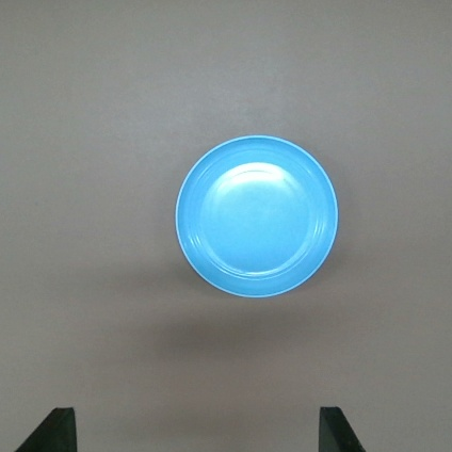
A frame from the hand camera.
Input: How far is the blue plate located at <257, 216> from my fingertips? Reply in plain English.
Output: Straight-line range from the fingertips to the blue plate located at <257, 216>: 38.1 centimetres.
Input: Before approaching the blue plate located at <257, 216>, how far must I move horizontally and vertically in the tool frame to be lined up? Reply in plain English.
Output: The sideways and vertical offset from the gripper's axis to the blue plate located at <257, 216> is 5.0 centimetres to the right and 8.5 centimetres up.
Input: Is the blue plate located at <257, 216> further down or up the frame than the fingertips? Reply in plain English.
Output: The blue plate located at <257, 216> is further up in the frame.
